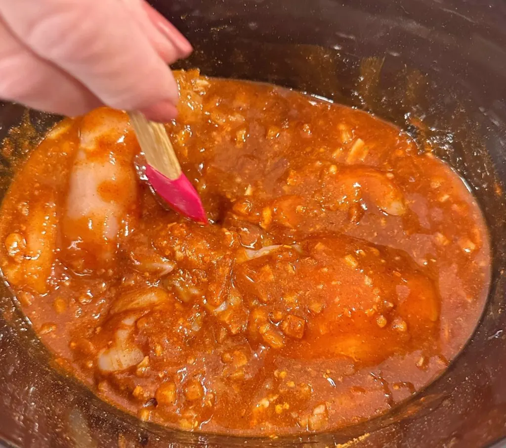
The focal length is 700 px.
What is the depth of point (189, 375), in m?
0.336
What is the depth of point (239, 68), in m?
0.408
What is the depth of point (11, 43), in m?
0.263
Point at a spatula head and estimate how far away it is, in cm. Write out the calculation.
Position in the image: (178, 194)
Opposite edges: (146, 167), (208, 221)
Span in pixels = √((208 - 146)² + (221 - 167)²) = 82 px
Real span ≈ 4.1 cm
Distance from the camera = focal length · real span / span in pixels = 700 · 4.1 / 82 = 35.0 cm
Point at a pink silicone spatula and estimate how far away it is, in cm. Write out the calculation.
Position in the image: (166, 168)
Opposite edges: (134, 112), (203, 223)
Span in pixels = √((203 - 134)² + (223 - 112)²) = 131 px
Real span ≈ 6.1 cm
Distance from the camera = focal length · real span / span in pixels = 700 · 6.1 / 131 = 32.6 cm
